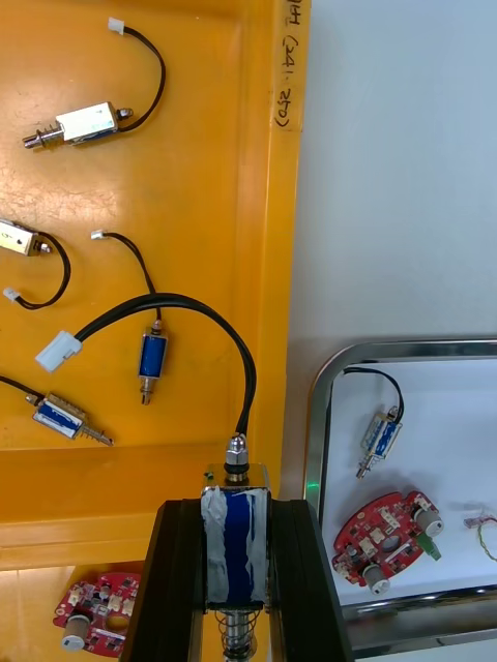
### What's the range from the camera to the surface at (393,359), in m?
0.273 meters

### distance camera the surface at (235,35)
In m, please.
0.233 meters

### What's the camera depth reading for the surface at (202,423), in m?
0.283 meters

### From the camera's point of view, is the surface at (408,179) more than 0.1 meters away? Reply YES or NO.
YES

